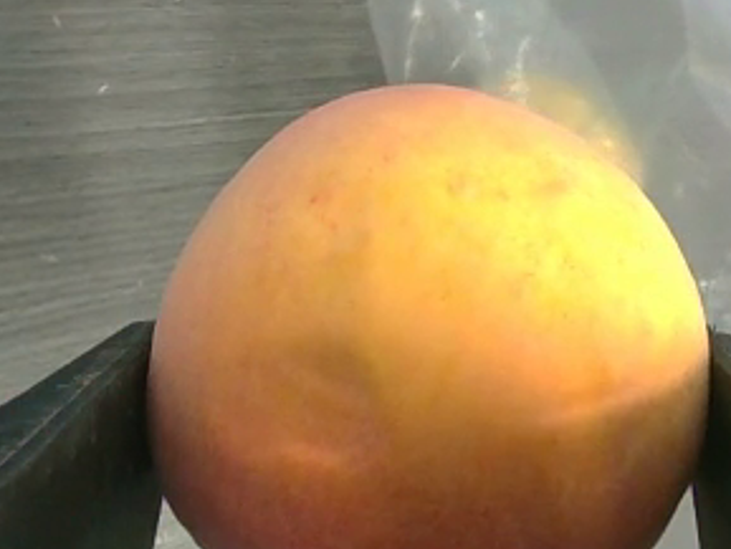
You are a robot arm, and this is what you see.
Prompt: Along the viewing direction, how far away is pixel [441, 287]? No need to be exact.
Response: Approximately 0.11 m

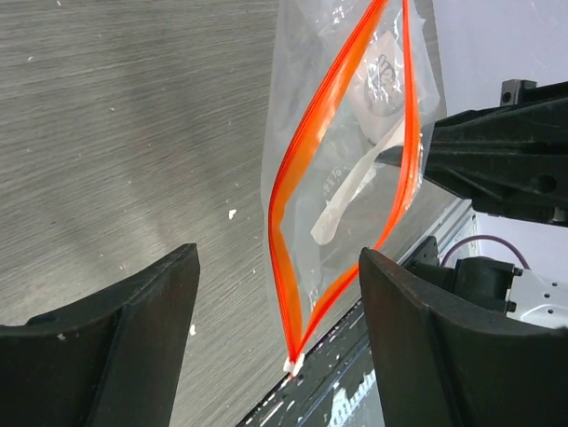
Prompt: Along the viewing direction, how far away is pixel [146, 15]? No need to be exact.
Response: Approximately 0.27 m

